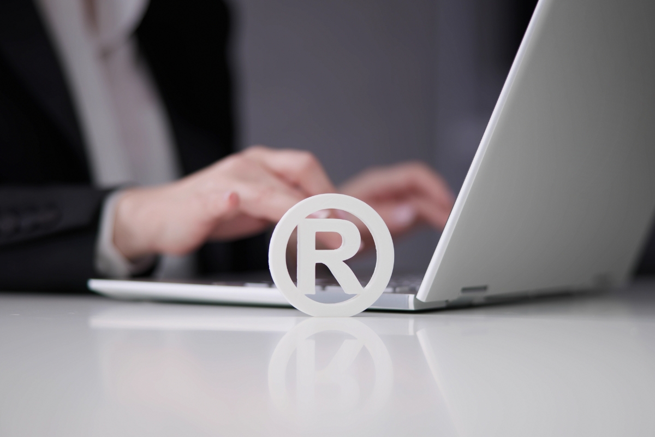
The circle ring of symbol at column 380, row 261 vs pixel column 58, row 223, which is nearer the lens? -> circle ring of symbol at column 380, row 261
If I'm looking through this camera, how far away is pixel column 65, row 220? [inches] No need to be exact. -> 23
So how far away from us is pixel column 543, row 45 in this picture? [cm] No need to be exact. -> 40
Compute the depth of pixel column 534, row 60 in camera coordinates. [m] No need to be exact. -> 0.40
